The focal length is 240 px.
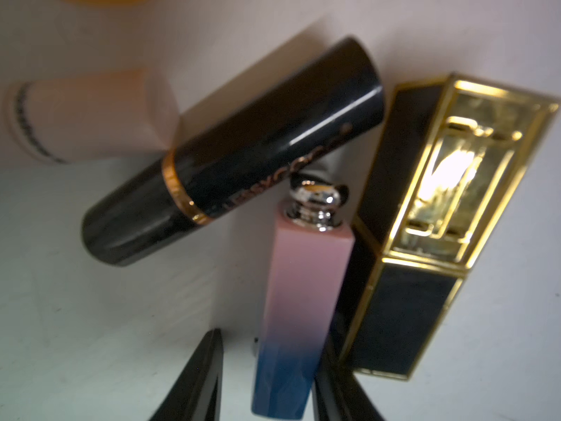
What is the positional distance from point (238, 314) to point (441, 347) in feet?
0.256

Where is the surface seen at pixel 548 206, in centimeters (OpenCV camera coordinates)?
(7.8, -0.1, 7.1)

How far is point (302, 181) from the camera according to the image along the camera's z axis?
5.7cm

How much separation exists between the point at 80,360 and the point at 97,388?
0.056 ft

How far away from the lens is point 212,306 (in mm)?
87

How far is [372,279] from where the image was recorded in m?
0.059

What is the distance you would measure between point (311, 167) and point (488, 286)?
0.072 meters

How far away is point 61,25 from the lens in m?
0.054

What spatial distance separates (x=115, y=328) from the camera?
0.091 m

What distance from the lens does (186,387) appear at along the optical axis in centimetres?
6.6

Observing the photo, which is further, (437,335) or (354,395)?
(437,335)

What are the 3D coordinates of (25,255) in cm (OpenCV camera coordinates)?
(-8.8, 1.5, 7.9)

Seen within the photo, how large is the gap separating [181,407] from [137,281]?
0.136 feet

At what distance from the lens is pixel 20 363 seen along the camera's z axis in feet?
0.322

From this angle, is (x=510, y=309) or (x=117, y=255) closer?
(x=117, y=255)

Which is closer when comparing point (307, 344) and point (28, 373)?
point (307, 344)

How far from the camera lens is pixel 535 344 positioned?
0.298ft
